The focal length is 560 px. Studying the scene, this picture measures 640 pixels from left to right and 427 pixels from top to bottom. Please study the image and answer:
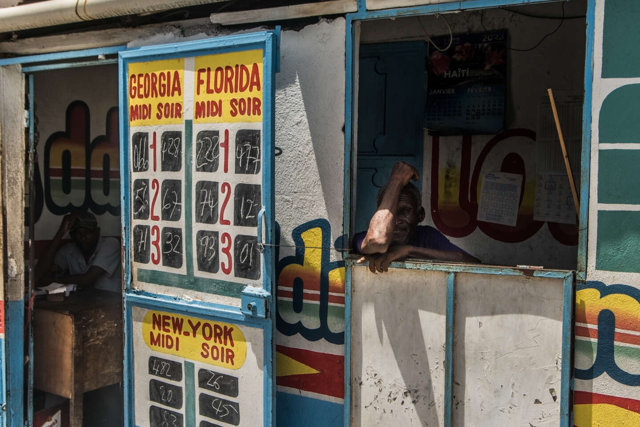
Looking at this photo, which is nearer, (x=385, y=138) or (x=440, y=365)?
(x=440, y=365)

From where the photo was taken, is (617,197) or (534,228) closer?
(617,197)

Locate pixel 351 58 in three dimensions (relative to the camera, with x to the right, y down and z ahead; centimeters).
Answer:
(15, -75, 270)

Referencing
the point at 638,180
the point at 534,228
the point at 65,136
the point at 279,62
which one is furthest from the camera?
the point at 65,136

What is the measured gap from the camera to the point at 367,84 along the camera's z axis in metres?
4.03

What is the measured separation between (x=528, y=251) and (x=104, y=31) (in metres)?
2.98

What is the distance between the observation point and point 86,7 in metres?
3.15

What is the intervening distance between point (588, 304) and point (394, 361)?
35.0 inches

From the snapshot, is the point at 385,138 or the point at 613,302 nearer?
the point at 613,302

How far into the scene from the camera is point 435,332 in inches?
99.4

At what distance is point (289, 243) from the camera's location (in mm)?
2951

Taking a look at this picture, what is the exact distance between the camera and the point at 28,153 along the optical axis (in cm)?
379

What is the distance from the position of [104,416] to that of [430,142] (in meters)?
3.29

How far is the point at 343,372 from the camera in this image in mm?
2799

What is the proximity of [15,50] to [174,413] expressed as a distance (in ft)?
8.71

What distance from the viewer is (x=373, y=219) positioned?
8.59ft

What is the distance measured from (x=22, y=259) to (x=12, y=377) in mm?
806

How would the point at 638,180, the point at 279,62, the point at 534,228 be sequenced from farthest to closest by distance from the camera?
1. the point at 534,228
2. the point at 279,62
3. the point at 638,180

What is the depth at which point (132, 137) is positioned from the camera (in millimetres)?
3166

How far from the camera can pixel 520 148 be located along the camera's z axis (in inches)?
141

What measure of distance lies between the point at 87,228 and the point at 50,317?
1.07m

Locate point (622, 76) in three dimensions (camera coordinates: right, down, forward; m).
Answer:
(1.18, -0.53, 2.17)

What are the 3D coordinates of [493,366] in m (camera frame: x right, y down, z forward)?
(0.76, 0.67, 2.43)
